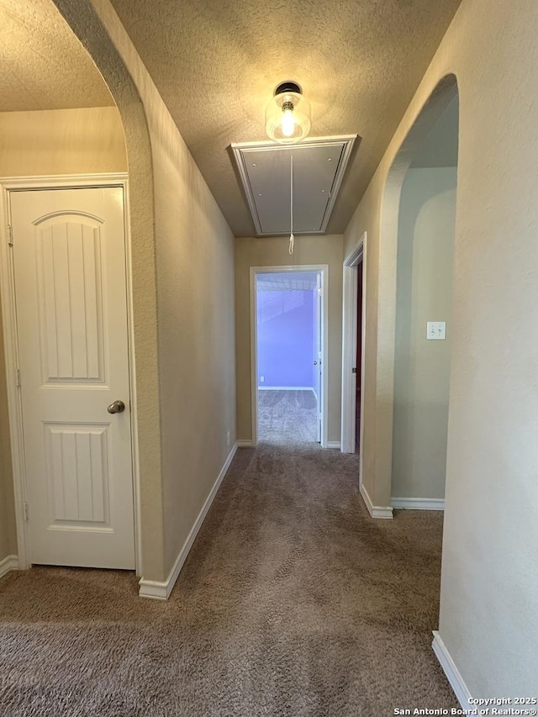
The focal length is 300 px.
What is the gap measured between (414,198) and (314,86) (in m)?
1.09

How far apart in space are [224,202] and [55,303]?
1518 mm

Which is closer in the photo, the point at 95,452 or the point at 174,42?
the point at 174,42

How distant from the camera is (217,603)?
55.3 inches

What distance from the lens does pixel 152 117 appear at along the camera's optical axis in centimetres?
128

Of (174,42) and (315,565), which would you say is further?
(315,565)

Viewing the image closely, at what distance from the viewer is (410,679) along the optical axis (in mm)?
1097

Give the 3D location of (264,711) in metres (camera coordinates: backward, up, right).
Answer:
(-1.00, -1.20, -0.02)

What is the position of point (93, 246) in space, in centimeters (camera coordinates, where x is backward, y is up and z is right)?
(-149, 57, -89)

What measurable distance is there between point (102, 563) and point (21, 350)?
1.23 meters

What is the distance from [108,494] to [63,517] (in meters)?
0.30

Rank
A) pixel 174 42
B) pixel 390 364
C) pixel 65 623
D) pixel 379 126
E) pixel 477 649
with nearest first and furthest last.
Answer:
1. pixel 477 649
2. pixel 174 42
3. pixel 65 623
4. pixel 379 126
5. pixel 390 364

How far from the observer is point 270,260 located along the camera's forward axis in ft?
10.7

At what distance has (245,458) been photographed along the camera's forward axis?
311cm

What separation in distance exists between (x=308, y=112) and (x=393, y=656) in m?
2.29

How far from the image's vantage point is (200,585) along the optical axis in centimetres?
151

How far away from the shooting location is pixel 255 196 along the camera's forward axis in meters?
2.25

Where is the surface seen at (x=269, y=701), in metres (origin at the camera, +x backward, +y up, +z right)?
(-1.03, -1.20, 0.00)

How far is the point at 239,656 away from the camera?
1177mm

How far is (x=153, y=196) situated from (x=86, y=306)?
660mm

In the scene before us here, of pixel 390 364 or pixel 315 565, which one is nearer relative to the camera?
pixel 315 565

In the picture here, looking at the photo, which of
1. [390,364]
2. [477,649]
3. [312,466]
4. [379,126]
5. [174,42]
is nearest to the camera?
[477,649]

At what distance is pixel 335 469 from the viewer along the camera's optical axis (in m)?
2.84
